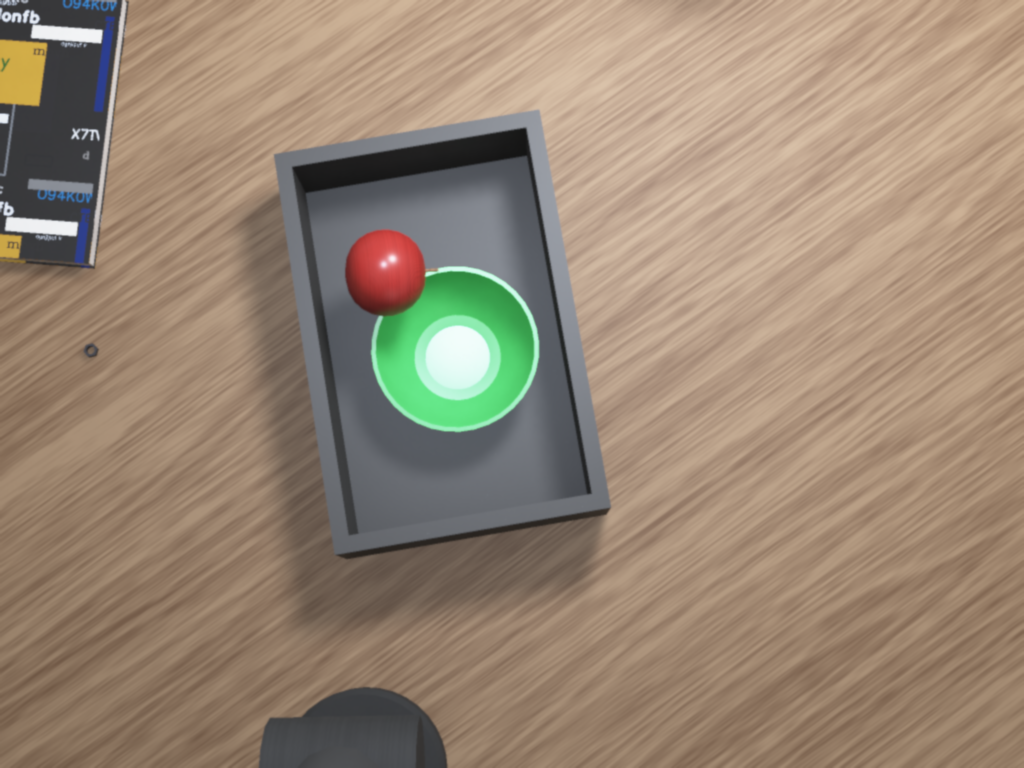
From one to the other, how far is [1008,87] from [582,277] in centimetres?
37.1

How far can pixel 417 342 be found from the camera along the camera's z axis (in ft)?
3.97

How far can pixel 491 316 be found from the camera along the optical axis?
120.6 centimetres

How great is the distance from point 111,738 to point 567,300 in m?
0.47

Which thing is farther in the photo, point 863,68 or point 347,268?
point 863,68

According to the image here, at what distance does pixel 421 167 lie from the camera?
1.22 m

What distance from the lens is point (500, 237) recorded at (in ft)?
4.02

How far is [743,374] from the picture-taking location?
1210 mm

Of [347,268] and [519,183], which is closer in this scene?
[347,268]

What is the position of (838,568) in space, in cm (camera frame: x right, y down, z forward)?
(24.7, 13.9, 118.6)

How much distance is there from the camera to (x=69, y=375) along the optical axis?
3.993 ft

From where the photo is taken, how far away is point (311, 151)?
1164 mm

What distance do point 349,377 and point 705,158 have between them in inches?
12.91

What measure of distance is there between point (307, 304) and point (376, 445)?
0.13 meters

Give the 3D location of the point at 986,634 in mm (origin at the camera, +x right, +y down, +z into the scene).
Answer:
(356, 188, 1177)

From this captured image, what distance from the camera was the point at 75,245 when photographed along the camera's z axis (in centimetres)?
121.5

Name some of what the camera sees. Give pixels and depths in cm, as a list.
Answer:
- bowl [457, 351]: 120.9 cm
